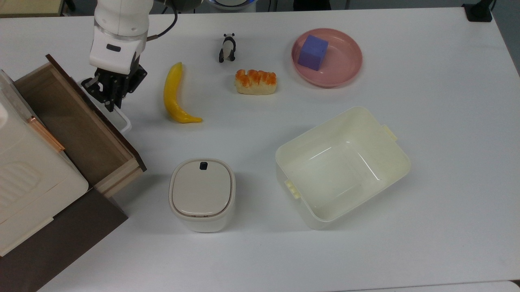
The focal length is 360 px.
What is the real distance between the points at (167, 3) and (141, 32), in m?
0.081
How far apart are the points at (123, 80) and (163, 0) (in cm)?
18.3
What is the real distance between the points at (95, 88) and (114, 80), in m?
0.039
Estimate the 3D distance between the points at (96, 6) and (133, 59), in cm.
9.5
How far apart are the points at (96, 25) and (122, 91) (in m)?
0.171
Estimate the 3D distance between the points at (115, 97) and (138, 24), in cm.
23.4
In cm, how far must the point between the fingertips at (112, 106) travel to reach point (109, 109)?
1.7
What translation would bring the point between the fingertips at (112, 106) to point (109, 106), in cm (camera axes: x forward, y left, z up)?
-2.0, -0.2, -0.2
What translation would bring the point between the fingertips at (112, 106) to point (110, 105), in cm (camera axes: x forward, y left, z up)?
-2.3, -0.4, -0.1
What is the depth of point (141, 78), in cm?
75.4
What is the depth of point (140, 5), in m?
0.554
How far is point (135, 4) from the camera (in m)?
0.547
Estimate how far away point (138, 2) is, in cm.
54.8
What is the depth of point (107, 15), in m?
0.563
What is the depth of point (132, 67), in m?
0.667
